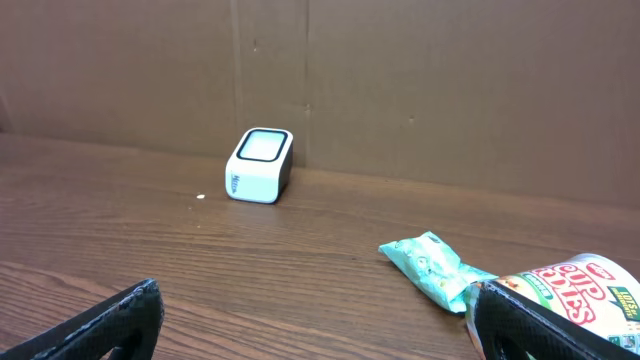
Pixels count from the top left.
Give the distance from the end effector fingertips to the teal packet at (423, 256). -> 28.8 centimeters.
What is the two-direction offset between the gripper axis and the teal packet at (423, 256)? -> 11.5 centimeters to the right, 15.3 centimeters down.
